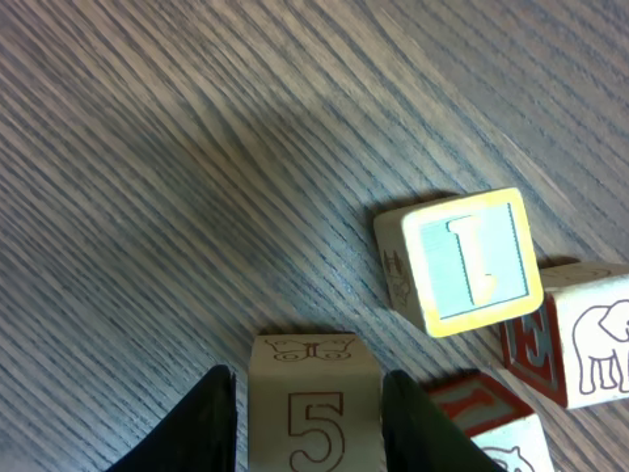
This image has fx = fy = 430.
[request] In this image, is the spot at pixel <570, 319> over 0.04 m away from the camera? Answer yes or no.
[reply] Yes.
[request] How far away does the spot at pixel <599, 255> sit from the point where this was shot (meters)?
[reply] Approx. 0.131 m.
[request] What distance is there between the spot at pixel <337, 182> and the spot at pixel <599, 255> (meters)?
[reply] Approx. 0.086 m.
[request] At what distance from the camera does the spot at pixel <302, 316> appear (meters)?
[reply] Approx. 0.124 m.
[request] How much distance separates the camera from the spot at pixel <15, 252> (meters)?
[reply] Approx. 0.118 m.
[request] What depth does the camera see the spot at pixel <118, 371> at (meters)?
[reply] Approx. 0.121 m.
[request] For this image, determine the depth of the spot at pixel <337, 182>. (in meters)
[reply] Approx. 0.124 m.
